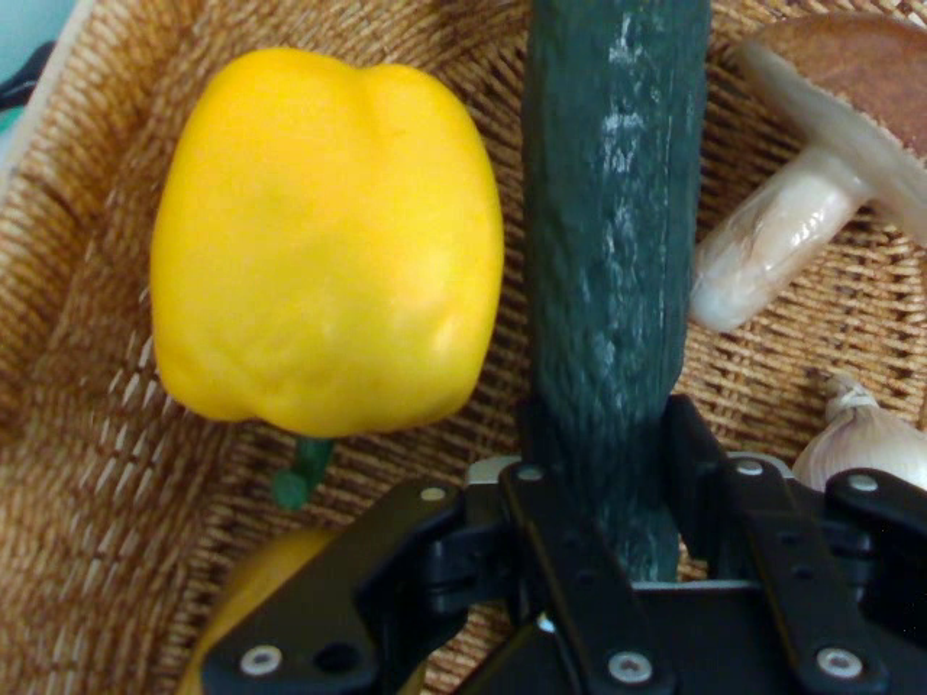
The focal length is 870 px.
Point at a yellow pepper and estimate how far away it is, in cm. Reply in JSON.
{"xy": [326, 246], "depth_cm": 16.5}
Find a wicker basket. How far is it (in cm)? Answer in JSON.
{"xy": [133, 500], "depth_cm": 21.5}
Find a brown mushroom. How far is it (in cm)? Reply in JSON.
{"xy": [845, 76], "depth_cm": 19.0}
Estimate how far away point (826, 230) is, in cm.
21.8
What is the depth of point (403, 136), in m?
0.176
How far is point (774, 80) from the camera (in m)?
0.204
